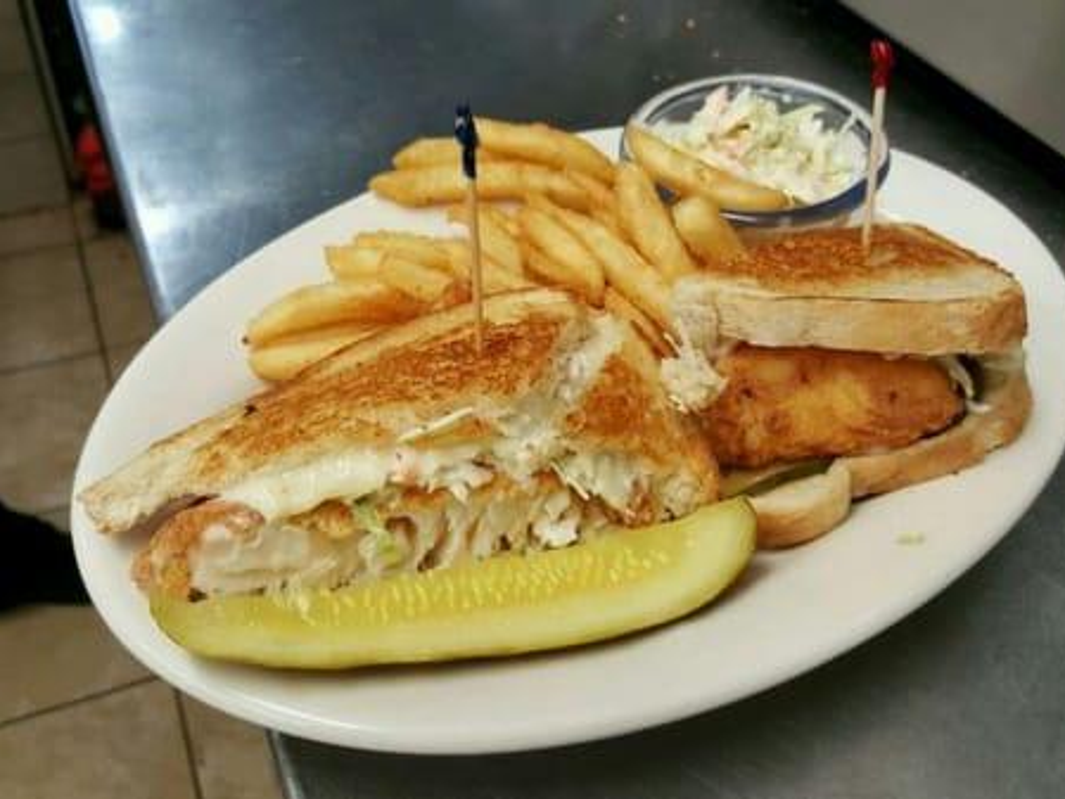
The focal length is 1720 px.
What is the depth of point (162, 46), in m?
0.774
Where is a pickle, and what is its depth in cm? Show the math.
Pixel: (477, 603)
Edges: (169, 636), (748, 555)
Apparent size = sqrt((748 - 169)**2 + (636 - 555)**2) = 585 px
True size ~ 14.4 cm
Depth = focal length * true size / apparent size = 1720 * 14.4 / 585 = 42.3 cm
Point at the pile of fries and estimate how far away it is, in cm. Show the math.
Pixel: (515, 238)
Edges: (250, 323), (748, 186)
Apparent size = sqrt((748 - 250)**2 + (323 - 186)**2) = 517 px
True size ~ 16.1 cm
Depth = focal length * true size / apparent size = 1720 * 16.1 / 517 = 53.6 cm
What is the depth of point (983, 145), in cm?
68.3
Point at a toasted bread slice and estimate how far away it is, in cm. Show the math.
Pixel: (418, 394)
Edges: (81, 499), (655, 371)
Apparent size = sqrt((655 - 81)**2 + (499 - 371)**2) = 588 px
True size ~ 15.8 cm
Depth = focal length * true size / apparent size = 1720 * 15.8 / 588 = 46.2 cm
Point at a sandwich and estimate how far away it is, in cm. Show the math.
Pixel: (413, 456)
Edges: (96, 522), (665, 404)
Apparent size = sqrt((665 - 96)**2 + (522 - 404)**2) = 581 px
True size ~ 15.3 cm
Depth = focal length * true size / apparent size = 1720 * 15.3 / 581 = 45.3 cm
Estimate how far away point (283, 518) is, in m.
0.439
